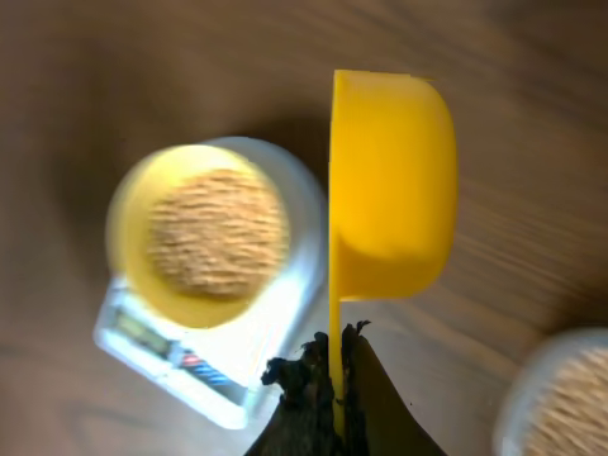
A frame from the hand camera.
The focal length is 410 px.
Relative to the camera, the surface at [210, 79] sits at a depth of 13.8 in.
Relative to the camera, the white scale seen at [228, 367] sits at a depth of 13.1 in.
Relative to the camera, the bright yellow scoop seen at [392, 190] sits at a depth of 3.5 in.
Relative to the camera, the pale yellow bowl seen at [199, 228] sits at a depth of 11.9 in.
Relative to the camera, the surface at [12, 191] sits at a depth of 16.1 in.
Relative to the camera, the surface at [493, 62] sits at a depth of 11.5 in.
